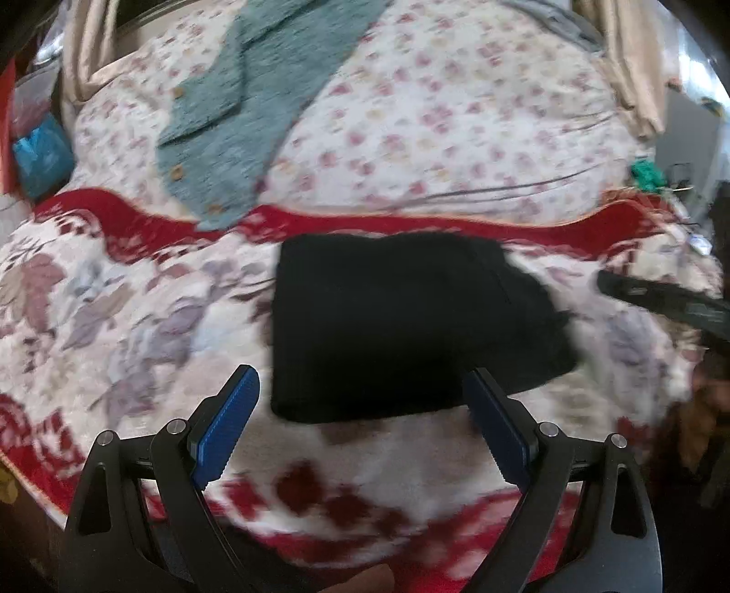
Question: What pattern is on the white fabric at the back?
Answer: Pink and red flowers

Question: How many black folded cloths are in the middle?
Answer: One

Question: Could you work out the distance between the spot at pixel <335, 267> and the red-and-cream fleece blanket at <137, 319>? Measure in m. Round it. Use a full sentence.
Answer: Going straight from the spot at pixel <335, 267> to the red-and-cream fleece blanket at <137, 319> covers 0.22 meters.

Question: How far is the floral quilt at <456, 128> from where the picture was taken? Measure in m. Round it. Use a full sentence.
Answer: The photo places the floral quilt at <456, 128> at a depth of 0.42 meters.

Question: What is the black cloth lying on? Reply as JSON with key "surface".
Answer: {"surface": "blanket"}

